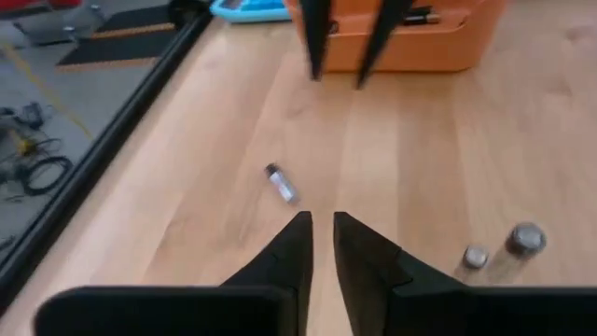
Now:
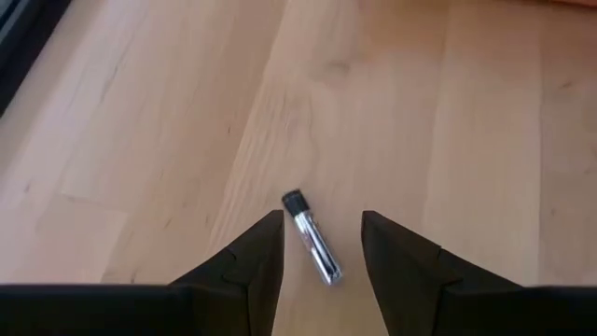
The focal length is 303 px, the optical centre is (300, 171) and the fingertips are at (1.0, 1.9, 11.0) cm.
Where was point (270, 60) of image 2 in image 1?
[263, 111]
